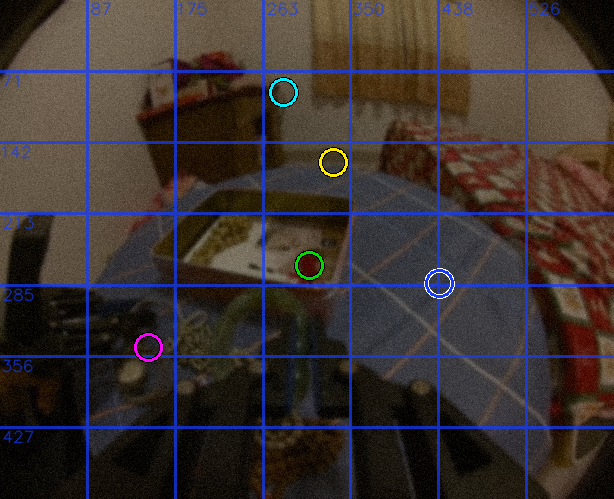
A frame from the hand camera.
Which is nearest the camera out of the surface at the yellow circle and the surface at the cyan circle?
The surface at the cyan circle is closest.
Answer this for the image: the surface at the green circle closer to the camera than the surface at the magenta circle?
No.
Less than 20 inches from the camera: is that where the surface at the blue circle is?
Yes.
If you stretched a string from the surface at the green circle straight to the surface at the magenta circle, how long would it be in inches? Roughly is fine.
Looks like 7 inches.
